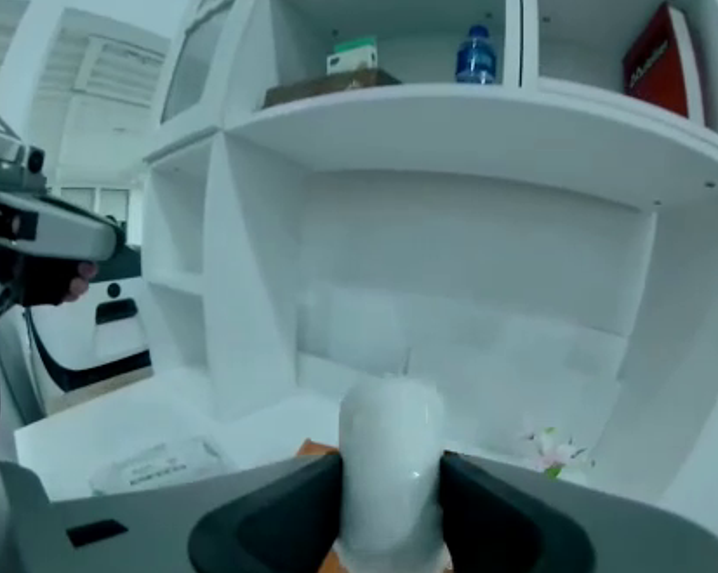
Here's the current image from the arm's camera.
Question: Tell me the distance from the viewpoint to the spot at pixel column 388, row 547. Give it in cm.
Answer: 6.5 centimeters.

Question: So how far away from us is the spot at pixel column 518, row 313 in this picture? Give it in cm.
Answer: 45.2 centimeters.

Question: What's the distance from my viewpoint to the spot at pixel column 381, row 313? Give it in cm.
Answer: 60.3 centimeters.

Question: what depth is the spot at pixel column 557, row 177 at
Give it in cm.
Answer: 34.3 centimeters.

Question: Can you tell how far the spot at pixel column 562, row 401 is from the camera? Give it in cm.
Answer: 35.7 centimeters.

Question: Give me the range from the camera to the spot at pixel column 598, row 311. Give it in cm.
Answer: 37.0 centimeters.

Question: In the actual world, the spot at pixel column 557, row 177 is how far from the spot at pixel column 562, row 401? Give it in cm.
Answer: 39.5 centimeters.

Question: Depth of the spot at pixel column 301, row 198 from the viewer? Give it in cm.
Answer: 57.1 centimeters.

